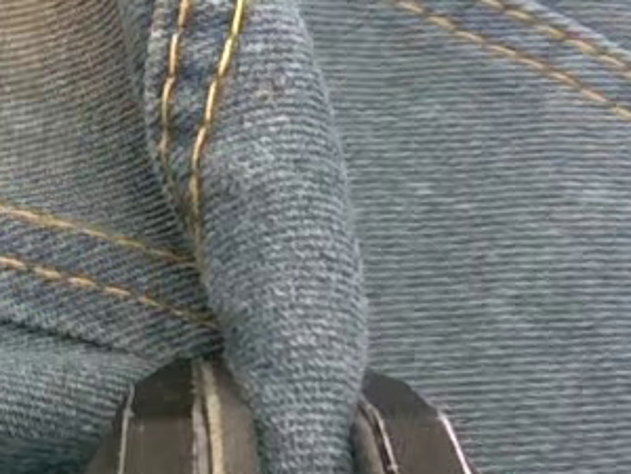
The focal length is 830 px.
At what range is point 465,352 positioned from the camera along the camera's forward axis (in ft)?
0.331

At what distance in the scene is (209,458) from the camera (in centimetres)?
6.8

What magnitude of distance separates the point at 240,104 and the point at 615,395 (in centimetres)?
5.5

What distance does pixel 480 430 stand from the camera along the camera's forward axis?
9.7 centimetres

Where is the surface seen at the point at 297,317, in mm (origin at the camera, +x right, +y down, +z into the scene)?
(-2, 8, 81)

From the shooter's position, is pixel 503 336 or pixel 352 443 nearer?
pixel 352 443

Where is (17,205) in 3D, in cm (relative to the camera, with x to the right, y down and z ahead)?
(-3.6, -0.4, 9.7)

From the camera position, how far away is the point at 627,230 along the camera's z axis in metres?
0.111

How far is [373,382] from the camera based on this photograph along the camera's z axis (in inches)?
3.19

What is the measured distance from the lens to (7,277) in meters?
0.093

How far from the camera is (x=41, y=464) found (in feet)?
0.274

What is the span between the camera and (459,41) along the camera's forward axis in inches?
4.66

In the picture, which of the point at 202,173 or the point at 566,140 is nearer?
the point at 202,173

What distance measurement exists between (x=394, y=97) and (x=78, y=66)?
0.135ft

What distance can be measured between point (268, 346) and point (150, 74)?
0.033 m

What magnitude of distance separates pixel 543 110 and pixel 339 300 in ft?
0.160

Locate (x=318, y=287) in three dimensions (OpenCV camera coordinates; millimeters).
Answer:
(0, 5, 83)

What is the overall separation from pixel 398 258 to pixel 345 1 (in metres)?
0.036

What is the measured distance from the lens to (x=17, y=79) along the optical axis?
4.14 inches

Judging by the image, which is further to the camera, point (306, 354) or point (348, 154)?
point (348, 154)
